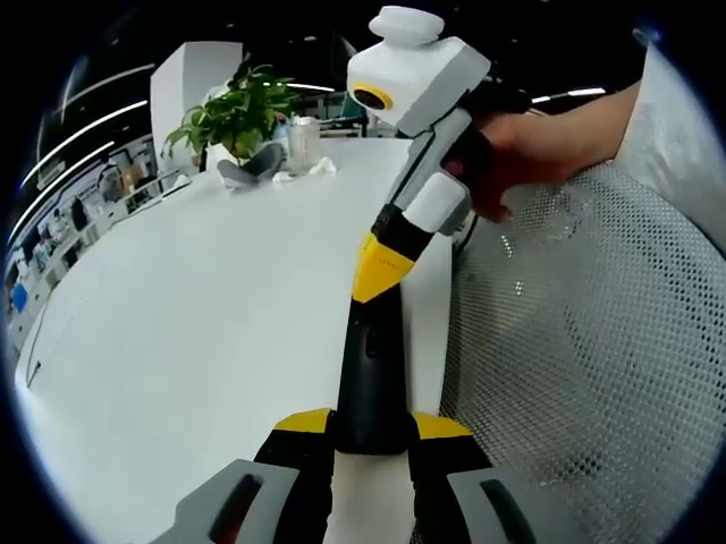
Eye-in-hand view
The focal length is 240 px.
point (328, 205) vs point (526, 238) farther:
point (328, 205)
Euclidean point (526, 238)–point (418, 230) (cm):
11.4
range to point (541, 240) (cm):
15.4
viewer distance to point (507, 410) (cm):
11.5
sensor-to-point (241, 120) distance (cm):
40.1
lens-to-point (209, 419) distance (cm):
11.0
